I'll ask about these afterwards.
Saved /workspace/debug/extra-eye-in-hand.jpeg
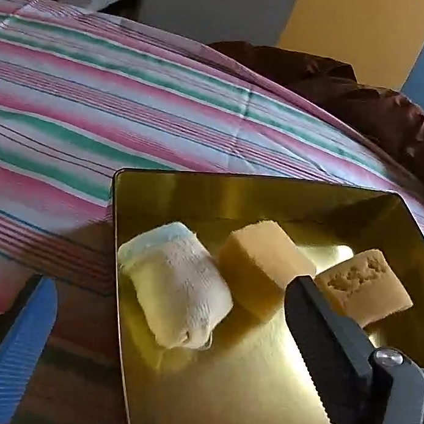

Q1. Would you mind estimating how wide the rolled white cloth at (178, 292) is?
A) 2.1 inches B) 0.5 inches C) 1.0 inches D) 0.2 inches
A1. A) 2.1 inches

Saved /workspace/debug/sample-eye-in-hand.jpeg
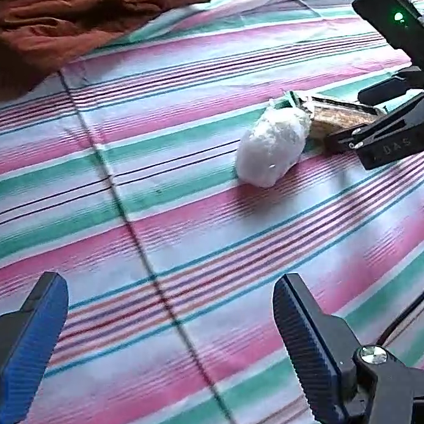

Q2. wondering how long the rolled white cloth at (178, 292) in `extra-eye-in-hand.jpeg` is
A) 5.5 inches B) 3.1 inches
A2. B) 3.1 inches

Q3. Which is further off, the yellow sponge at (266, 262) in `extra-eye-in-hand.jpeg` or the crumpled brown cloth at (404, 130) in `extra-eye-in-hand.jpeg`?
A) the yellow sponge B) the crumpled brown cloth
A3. B) the crumpled brown cloth

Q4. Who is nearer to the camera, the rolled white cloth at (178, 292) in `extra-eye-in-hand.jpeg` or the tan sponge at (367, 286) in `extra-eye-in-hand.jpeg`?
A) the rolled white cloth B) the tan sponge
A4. A) the rolled white cloth

